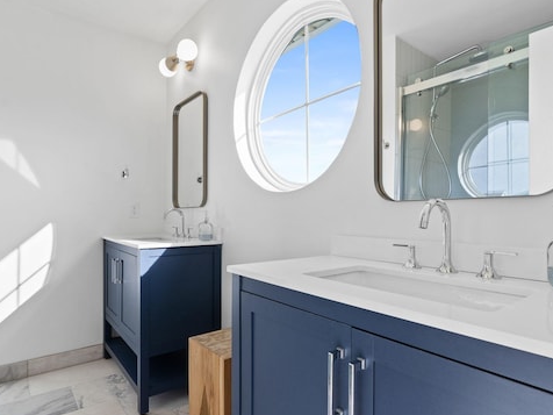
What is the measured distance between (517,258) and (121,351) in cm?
244

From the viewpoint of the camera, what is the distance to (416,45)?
1.33 m

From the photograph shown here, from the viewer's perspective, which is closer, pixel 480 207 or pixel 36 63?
pixel 480 207

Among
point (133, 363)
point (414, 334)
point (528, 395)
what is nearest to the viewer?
point (528, 395)

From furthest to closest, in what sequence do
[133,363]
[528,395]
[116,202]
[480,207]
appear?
1. [116,202]
2. [133,363]
3. [480,207]
4. [528,395]

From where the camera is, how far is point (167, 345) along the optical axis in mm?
1972

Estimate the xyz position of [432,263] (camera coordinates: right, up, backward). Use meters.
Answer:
(0.53, -0.19, -1.22)

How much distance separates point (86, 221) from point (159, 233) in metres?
0.60

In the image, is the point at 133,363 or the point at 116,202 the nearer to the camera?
the point at 133,363

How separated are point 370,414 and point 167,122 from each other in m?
2.74

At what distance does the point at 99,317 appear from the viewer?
260 cm

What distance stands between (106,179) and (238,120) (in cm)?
125

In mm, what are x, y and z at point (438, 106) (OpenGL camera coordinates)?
(557, 349, -1253)

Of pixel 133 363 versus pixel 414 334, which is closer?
pixel 414 334

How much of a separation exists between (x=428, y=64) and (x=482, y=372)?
1051 mm

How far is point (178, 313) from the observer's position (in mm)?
2027

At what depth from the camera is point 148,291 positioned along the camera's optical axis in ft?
6.24

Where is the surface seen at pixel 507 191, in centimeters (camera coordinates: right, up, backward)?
(68, 5, -108)

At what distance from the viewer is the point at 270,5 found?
196 cm

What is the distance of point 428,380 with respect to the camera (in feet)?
2.31

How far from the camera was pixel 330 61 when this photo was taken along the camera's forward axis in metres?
1.93

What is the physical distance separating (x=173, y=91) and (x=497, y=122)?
2.45 metres

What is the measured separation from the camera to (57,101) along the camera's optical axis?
2.47 meters
